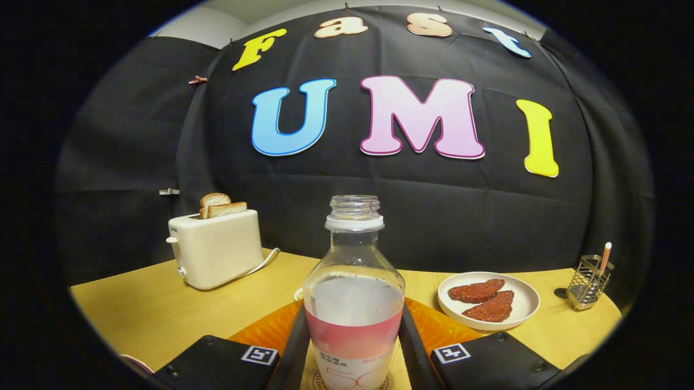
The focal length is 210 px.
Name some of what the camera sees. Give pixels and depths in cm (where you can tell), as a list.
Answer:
- toaster [215, 248]: 34.3 cm
- small wire holder [588, 283]
- wooden table [136, 308]
- orange mat [269, 333]: 8.1 cm
- bottle [353, 295]: 9.0 cm

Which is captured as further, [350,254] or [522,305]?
[522,305]

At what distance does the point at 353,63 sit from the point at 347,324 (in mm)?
756

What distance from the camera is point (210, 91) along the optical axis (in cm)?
78.9

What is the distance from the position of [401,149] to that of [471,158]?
189 mm

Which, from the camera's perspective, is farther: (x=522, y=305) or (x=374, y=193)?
(x=374, y=193)

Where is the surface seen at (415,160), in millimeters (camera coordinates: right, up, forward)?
(174, 106, 508)

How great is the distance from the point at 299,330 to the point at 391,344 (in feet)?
0.19

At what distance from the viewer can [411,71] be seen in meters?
0.51

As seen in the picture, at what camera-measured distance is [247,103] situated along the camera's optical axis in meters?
0.68

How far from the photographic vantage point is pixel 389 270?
104mm

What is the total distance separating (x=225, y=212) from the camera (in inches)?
15.54

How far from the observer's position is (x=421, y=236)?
0.50 m

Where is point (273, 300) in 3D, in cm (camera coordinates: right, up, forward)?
(-13.3, -21.0, 30.6)

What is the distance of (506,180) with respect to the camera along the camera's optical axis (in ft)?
1.44

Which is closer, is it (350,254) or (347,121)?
(350,254)

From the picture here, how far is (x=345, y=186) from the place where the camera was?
558 millimetres

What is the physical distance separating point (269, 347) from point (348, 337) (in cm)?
4.3
